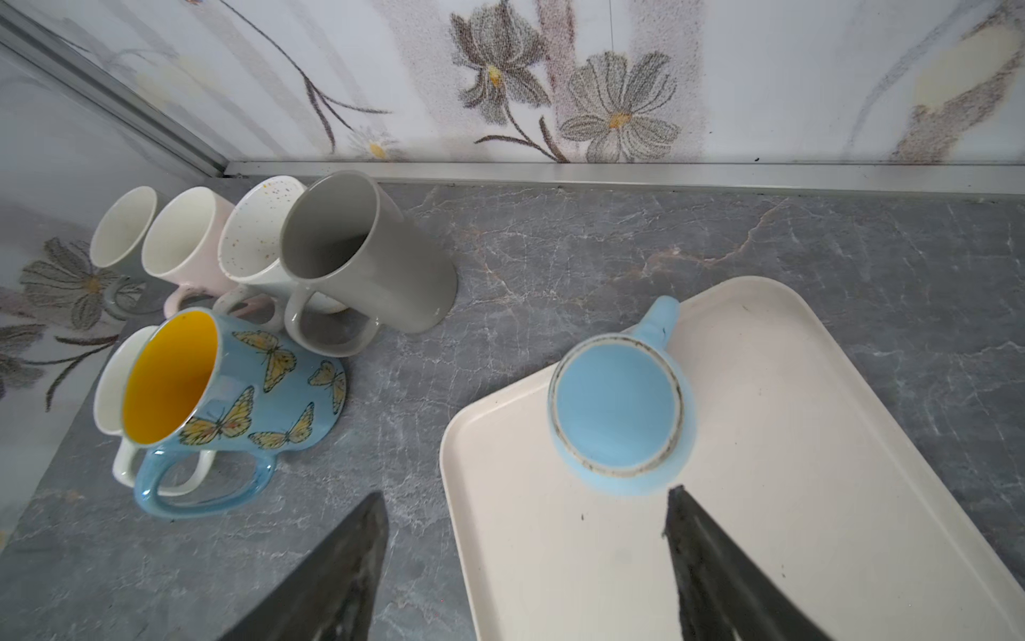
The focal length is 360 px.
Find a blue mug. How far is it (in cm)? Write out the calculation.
Location: (617, 410)
Edge pixels: (548, 411), (691, 390)
Apparent size = √((691 − 548)² + (411 − 390)²) = 145 px
Actual size ≈ 6.2 cm
Distance = focal length × actual size / apparent size = 360 × 6.2 / 145 = 15.4 cm
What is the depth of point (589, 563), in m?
0.230
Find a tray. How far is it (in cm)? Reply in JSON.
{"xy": [832, 499], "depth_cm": 20.5}
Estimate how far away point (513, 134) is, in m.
0.349
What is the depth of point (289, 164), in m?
0.497
